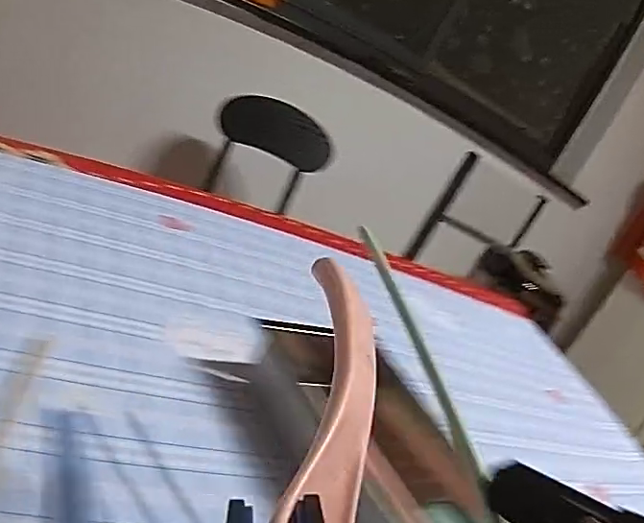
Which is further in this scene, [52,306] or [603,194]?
[603,194]

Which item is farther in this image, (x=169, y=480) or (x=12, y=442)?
(x=169, y=480)

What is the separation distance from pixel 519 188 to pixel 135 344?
1608 millimetres

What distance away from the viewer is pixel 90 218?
43.6cm

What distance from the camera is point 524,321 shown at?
0.82m

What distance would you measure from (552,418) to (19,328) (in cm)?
50.0

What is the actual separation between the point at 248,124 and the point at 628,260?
1456 millimetres

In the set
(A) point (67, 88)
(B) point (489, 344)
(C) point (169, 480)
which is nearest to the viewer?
(C) point (169, 480)

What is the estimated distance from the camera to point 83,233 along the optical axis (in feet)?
1.34

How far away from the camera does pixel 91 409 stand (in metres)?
0.26

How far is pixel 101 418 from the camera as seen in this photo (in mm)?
261

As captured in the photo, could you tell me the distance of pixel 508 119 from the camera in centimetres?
177.6

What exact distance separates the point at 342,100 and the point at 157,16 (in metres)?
0.48

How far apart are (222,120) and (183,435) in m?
0.96

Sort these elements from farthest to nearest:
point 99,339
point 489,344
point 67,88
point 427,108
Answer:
point 427,108, point 67,88, point 489,344, point 99,339

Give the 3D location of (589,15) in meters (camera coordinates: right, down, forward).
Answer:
(0.863, -0.826, 1.664)

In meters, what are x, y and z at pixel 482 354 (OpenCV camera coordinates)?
(0.171, 0.094, 0.609)

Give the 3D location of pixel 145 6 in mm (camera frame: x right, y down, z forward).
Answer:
(-346, -544, 1115)

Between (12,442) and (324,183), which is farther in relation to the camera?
(324,183)

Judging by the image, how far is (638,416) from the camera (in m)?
1.70

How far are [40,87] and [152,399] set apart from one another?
41.37 inches

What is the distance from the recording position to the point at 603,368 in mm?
1870

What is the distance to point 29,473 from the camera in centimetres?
21.1
